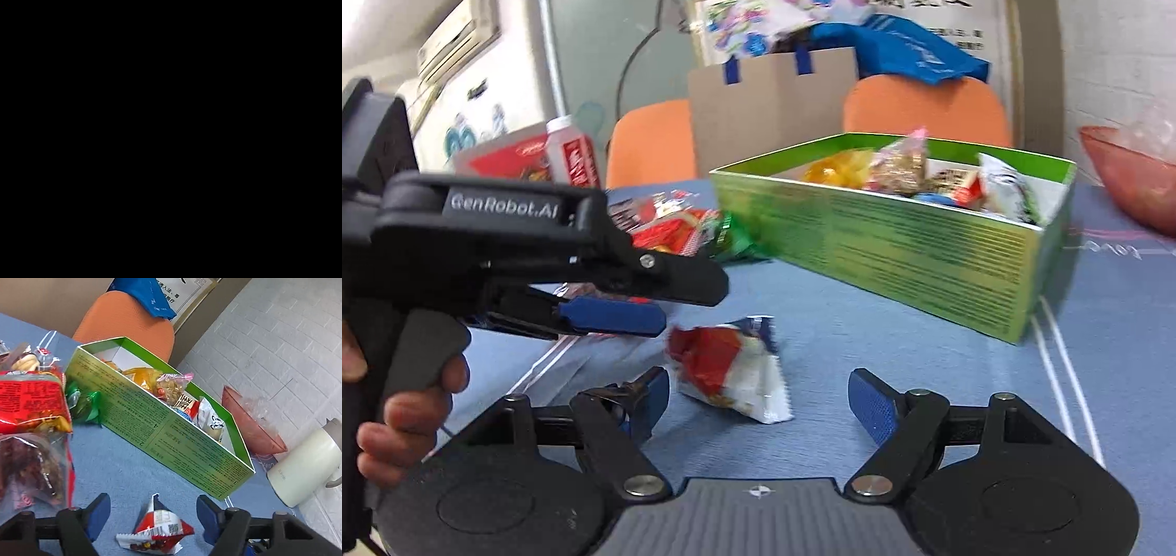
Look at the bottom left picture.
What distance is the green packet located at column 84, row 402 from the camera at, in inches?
8.6 inches.

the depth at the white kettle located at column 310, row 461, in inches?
17.5 inches.

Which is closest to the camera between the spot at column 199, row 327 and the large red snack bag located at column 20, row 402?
The large red snack bag located at column 20, row 402.

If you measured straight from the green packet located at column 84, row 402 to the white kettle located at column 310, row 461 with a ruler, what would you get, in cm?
49.9 centimeters.

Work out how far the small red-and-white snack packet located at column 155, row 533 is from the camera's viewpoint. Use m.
0.139 meters.

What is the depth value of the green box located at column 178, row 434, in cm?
25.3 centimeters.

